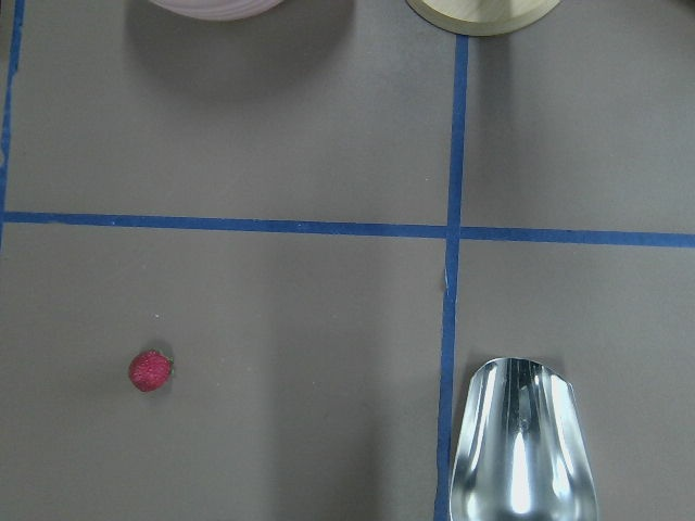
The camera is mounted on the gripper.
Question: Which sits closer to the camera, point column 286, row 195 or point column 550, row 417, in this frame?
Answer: point column 550, row 417

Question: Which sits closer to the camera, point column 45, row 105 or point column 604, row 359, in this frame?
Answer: point column 604, row 359

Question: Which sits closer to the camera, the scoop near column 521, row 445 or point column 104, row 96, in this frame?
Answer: the scoop near column 521, row 445

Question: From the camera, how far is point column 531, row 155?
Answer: 38.7 centimetres

